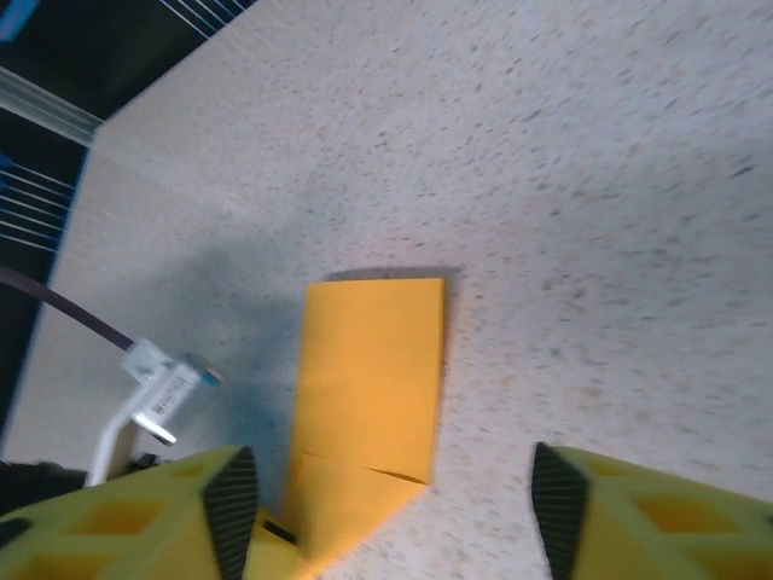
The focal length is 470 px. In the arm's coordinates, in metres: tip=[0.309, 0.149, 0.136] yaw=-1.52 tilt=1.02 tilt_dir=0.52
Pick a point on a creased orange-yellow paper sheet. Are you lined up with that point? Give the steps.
Creased orange-yellow paper sheet: at (371, 349)
Where the gripper would land if lowered straight down: (585, 480)
Error right in the image ≈ -0.106 m
Error up in the image ≈ 0.072 m
Image right, in the arm's axes = (cos(yaw), sin(yaw)) = (cos(-1.52), sin(-1.52)) = (0.051, -0.999)
Image up, in the arm's axes = (-sin(yaw), cos(yaw)) = (0.999, 0.051)
Move = error right × image right + error up × image up = -0.106 × (0.051, -0.999) + 0.072 × (0.999, 0.051) = (0.067, 0.110) m
Target = tip + move = (0.309, 0.149) + (0.067, 0.110) = (0.376, 0.259) m
Length of the move = √(0.067² + 0.110²) = 0.129 m
Lined up (within 0.02 m)? 0.129 ≥ 0.02, so no
